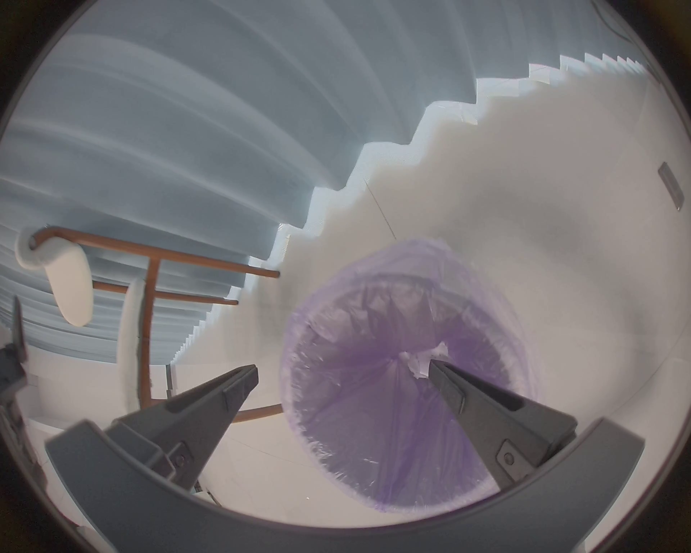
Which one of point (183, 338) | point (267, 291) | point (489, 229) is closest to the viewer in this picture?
point (489, 229)

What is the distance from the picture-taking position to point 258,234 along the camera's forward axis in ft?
1.937

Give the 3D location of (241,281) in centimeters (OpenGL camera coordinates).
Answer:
(-43.0, -2.1, -70.5)

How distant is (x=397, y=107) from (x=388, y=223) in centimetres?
26.0

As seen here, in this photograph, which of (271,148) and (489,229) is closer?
(489,229)

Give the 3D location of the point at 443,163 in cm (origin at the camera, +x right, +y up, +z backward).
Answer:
(22.7, 26.1, -36.1)

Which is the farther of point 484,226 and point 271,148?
point 271,148

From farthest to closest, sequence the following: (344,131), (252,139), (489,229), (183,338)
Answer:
1. (183,338)
2. (344,131)
3. (252,139)
4. (489,229)

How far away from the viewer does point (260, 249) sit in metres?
0.610

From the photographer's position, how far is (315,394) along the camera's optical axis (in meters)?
0.197

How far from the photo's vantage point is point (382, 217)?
0.436m

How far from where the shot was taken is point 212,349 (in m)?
0.918

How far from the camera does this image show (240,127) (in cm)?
29.6

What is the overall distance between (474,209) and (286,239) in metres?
0.578

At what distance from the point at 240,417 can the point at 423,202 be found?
65.2 centimetres

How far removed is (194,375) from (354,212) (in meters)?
1.694

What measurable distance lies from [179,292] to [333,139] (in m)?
0.824

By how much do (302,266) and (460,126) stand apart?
23.36 inches

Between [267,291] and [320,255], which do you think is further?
[267,291]

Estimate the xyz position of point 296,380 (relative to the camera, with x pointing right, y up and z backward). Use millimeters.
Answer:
(-56, -117, -190)

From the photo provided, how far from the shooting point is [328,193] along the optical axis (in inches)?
21.78

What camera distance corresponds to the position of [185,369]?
1.315 meters

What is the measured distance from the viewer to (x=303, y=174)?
1.539 feet
